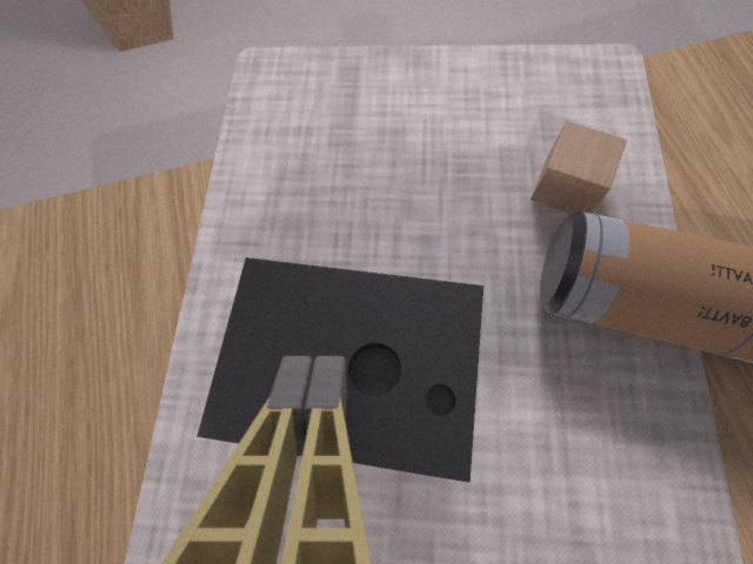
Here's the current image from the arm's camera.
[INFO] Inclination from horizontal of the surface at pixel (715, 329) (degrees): 58
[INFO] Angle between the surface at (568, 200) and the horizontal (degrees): 90
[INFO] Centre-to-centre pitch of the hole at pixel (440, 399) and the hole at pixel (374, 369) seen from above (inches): 1
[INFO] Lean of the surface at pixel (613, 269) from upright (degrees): 68
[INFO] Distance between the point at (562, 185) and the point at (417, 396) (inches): 6
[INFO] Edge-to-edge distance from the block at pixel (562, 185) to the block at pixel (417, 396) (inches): 4
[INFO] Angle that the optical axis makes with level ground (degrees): 70
